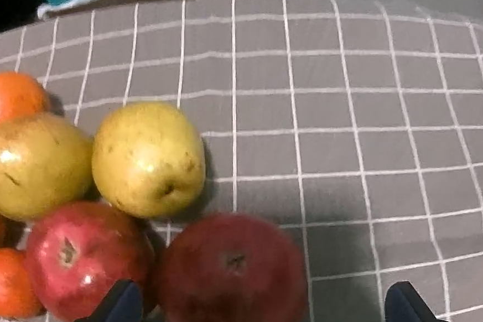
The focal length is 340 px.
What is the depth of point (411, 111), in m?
0.226
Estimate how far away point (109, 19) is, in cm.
23.9
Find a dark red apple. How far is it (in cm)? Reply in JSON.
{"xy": [232, 285], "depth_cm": 12.9}
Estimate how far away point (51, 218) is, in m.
0.142
